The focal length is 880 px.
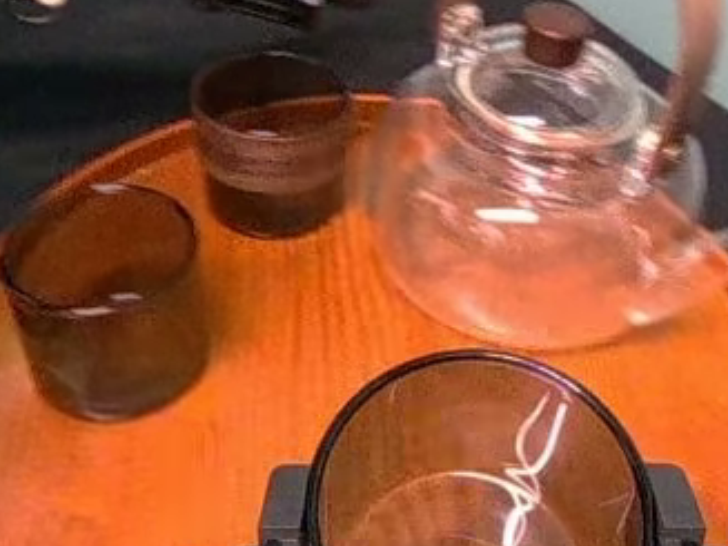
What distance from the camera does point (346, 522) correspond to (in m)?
0.193

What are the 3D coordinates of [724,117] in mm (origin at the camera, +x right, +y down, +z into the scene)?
(216, -93, 503)

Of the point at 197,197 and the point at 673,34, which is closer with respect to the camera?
the point at 197,197

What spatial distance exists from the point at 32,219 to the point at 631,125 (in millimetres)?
221

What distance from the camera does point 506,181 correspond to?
32.3 cm

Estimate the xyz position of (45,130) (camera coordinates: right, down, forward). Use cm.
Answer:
(-16.4, -7.4, 46.6)

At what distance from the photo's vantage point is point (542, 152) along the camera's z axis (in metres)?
0.319

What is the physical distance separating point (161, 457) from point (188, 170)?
16.8cm

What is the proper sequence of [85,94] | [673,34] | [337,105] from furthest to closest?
[673,34]
[85,94]
[337,105]

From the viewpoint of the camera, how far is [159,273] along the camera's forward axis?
0.358 meters

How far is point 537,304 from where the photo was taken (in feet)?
1.092

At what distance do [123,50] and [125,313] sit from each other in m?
0.283

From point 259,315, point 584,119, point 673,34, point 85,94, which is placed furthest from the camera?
point 673,34

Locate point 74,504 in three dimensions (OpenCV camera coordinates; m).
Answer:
(-0.096, 0.077, 0.305)

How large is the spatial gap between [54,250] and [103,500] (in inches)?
3.70

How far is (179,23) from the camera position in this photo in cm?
55.5

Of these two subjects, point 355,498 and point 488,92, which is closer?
point 355,498

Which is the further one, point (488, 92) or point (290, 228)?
point (290, 228)

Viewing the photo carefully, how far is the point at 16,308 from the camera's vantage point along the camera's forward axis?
0.300 meters

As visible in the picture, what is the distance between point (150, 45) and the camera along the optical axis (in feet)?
1.746

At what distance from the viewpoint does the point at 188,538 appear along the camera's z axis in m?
0.297

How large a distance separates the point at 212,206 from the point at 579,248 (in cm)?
17.5

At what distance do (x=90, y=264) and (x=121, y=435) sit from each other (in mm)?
71
